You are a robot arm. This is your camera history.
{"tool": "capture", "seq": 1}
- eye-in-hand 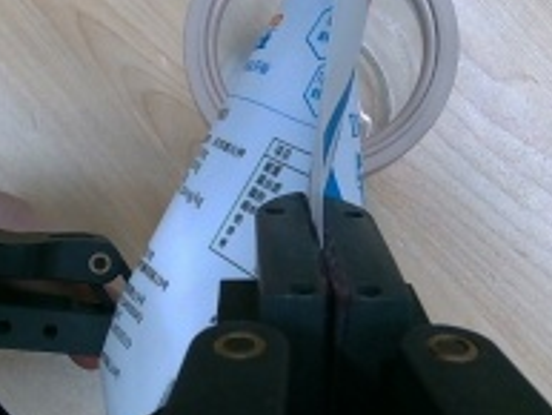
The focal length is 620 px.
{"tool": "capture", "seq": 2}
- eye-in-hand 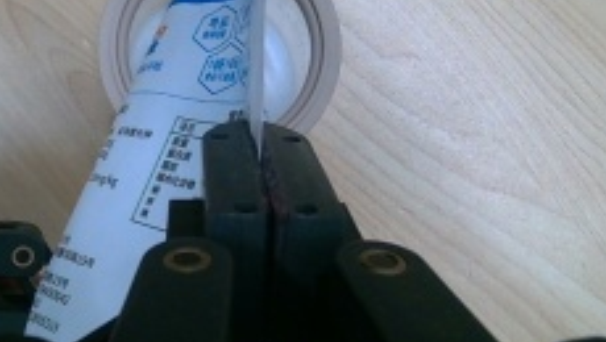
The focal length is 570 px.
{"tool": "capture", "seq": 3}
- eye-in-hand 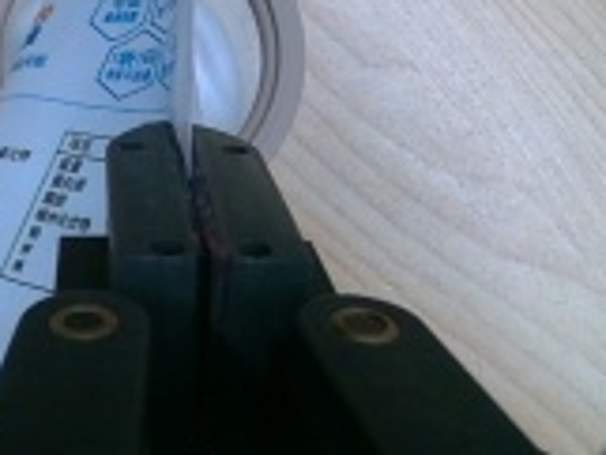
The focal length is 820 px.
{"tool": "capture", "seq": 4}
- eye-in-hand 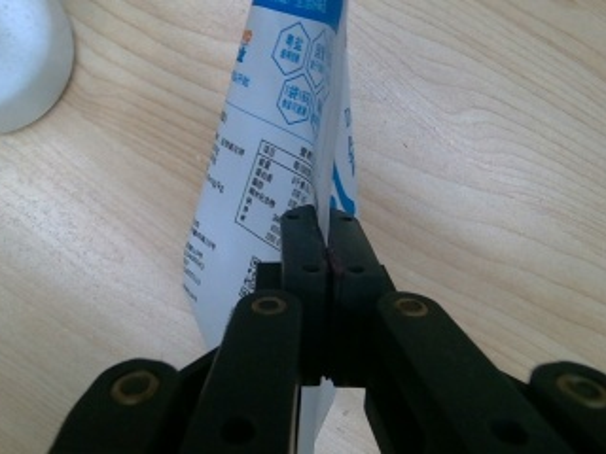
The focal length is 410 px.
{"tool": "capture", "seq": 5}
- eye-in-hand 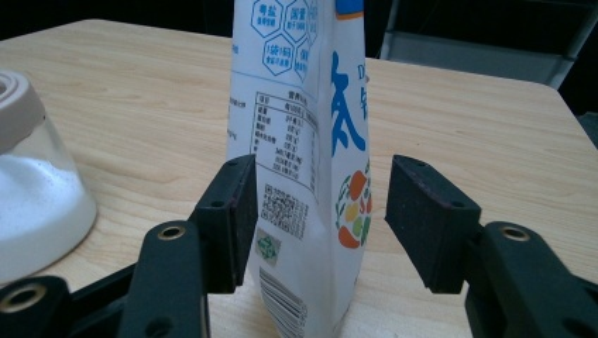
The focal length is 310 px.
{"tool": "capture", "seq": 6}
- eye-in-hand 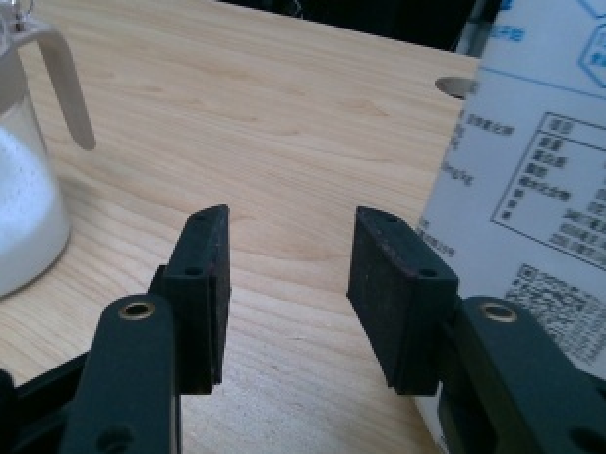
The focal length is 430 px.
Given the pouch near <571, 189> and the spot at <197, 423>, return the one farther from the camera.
Measured from the camera, the farther of the pouch near <571, 189> and the spot at <197, 423> is the spot at <197, 423>.

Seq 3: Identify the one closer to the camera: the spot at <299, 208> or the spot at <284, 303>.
Of the spot at <299, 208> and the spot at <284, 303>, the shallower in depth is the spot at <284, 303>.

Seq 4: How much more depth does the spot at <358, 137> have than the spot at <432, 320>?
Subtracting the depth of the spot at <432, 320> from that of the spot at <358, 137> gives 13.3 cm.

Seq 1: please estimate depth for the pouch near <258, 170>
The pouch near <258, 170> appears at a camera distance of 12.4 cm.

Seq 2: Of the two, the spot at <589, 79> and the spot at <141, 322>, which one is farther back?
Of the two, the spot at <589, 79> and the spot at <141, 322>, the farther is the spot at <589, 79>.

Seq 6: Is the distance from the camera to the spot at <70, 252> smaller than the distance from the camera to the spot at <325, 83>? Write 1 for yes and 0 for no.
1

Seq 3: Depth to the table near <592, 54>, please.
The range from the camera to the table near <592, 54> is 30.8 cm.

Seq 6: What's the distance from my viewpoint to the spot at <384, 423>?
The spot at <384, 423> appears at a camera distance of 15.3 cm.

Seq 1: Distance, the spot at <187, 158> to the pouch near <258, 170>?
The spot at <187, 158> and the pouch near <258, 170> sit about 15.1 cm from each other.

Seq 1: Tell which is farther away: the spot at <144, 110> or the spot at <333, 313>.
Of the spot at <144, 110> and the spot at <333, 313>, the more distant from the viewpoint is the spot at <144, 110>.

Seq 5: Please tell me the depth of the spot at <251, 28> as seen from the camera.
The z-distance from the camera to the spot at <251, 28> is 9.2 cm.

